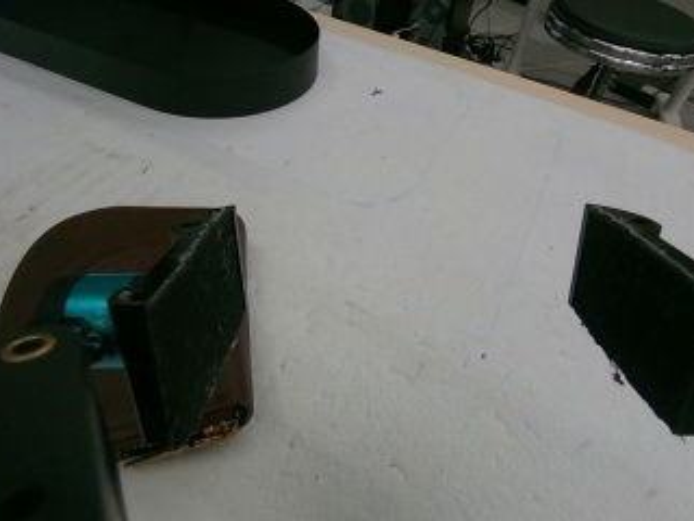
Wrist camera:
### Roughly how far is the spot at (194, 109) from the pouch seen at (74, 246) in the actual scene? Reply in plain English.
Straight-line distance, the spot at (194, 109) to the pouch seen at (74, 246): 5.9 inches.

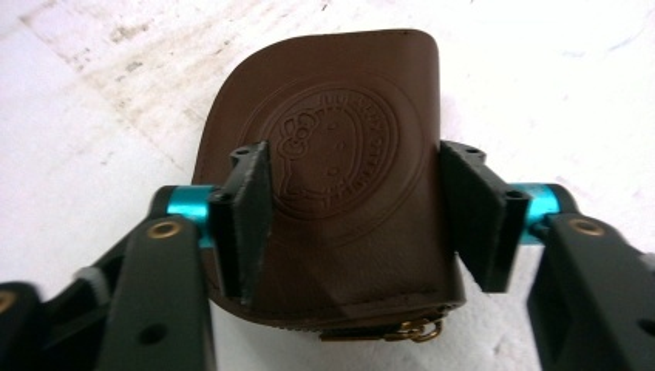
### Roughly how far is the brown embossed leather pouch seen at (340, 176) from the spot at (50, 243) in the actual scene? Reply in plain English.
Straight-line distance, the brown embossed leather pouch seen at (340, 176) to the spot at (50, 243): 4.8 inches.

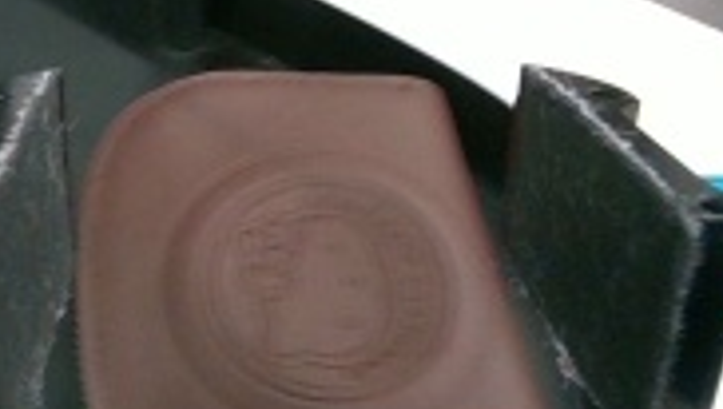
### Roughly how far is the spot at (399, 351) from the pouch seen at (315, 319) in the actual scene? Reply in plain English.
Straight-line distance, the spot at (399, 351) to the pouch seen at (315, 319): 0.6 inches.

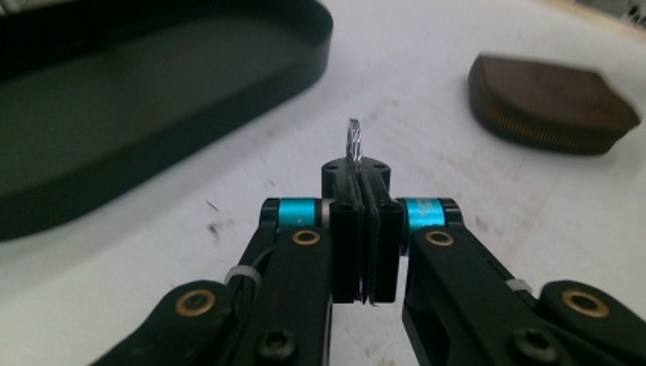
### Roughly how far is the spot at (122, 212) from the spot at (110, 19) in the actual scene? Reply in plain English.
Straight-line distance, the spot at (122, 212) to the spot at (110, 19): 6.9 inches.

